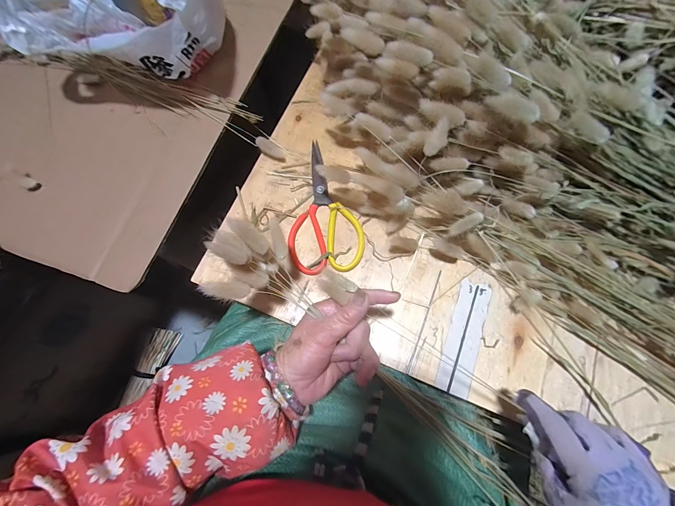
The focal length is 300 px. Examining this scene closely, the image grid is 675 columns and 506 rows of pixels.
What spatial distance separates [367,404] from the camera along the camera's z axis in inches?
12.48

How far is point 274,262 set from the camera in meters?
0.31

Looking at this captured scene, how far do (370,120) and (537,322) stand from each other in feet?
1.07

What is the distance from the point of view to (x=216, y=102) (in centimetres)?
44.9

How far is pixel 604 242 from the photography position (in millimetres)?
359

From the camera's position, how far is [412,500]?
266mm

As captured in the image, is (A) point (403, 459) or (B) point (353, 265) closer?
(A) point (403, 459)

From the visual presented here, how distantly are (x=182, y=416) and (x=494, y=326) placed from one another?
1.119 feet

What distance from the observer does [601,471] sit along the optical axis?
0.716ft

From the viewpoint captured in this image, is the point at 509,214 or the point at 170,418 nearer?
the point at 170,418

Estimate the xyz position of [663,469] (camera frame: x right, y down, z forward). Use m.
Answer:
(0.341, 0.226, 0.312)

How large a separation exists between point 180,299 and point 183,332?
10.3 cm

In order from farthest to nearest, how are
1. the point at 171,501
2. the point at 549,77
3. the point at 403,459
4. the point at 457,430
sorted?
1. the point at 457,430
2. the point at 549,77
3. the point at 403,459
4. the point at 171,501

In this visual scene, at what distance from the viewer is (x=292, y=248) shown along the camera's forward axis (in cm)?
40.2

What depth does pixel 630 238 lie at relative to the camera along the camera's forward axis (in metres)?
0.37

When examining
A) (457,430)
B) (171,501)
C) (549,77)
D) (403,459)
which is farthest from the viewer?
(457,430)

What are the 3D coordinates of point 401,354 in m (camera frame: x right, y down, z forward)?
(0.076, 0.122, 0.357)

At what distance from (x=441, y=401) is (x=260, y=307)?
256 mm

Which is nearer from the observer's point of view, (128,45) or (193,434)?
(193,434)

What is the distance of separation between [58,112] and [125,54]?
19.0 cm

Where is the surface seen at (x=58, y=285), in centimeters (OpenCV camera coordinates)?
(-55.9, 6.6, 59.7)

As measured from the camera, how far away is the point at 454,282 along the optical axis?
0.38 meters

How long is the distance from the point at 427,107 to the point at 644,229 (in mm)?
290
